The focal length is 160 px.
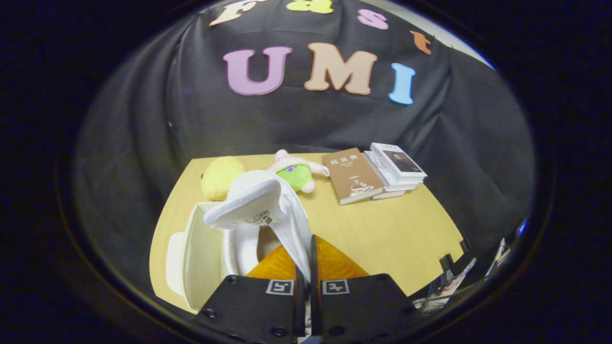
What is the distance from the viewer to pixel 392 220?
49.3 centimetres

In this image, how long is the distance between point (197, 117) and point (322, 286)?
3.030ft

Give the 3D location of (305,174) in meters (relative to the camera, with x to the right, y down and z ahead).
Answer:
(-0.012, -0.014, 0.485)

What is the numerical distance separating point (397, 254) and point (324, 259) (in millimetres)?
437

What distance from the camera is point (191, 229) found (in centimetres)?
23.0

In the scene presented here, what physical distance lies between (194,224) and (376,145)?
31.41 inches

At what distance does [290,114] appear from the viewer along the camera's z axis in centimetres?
74.1

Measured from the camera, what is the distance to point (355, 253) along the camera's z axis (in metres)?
0.38

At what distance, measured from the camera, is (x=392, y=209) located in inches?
20.92

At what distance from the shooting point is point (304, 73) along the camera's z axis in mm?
581

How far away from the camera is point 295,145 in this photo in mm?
883

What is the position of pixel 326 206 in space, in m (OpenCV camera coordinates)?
(0.059, 0.111, 0.518)

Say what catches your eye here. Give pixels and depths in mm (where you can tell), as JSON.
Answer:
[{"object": "open box", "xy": [201, 248], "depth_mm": 237}, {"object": "white shoe", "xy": [260, 205]}]

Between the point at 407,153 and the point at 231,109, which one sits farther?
the point at 407,153

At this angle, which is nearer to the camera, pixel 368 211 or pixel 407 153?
pixel 368 211

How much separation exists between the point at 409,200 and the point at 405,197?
29 millimetres

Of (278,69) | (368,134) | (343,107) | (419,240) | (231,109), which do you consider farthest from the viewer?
(368,134)

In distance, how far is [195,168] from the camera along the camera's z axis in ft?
2.02
